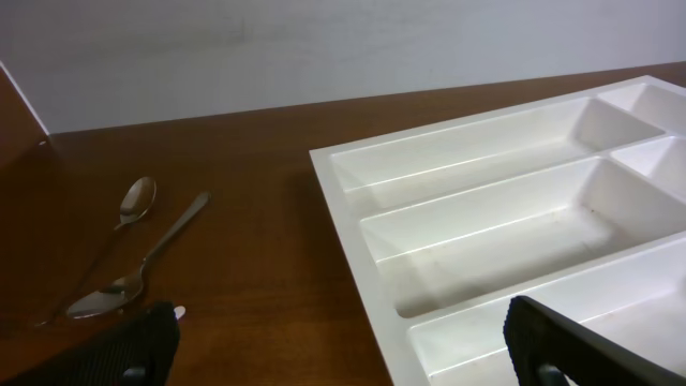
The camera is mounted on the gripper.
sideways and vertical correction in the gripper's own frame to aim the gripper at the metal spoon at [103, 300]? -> left by 0.202 meters, down by 0.136 meters
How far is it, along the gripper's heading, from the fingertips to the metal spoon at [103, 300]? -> roughly 0.149 meters
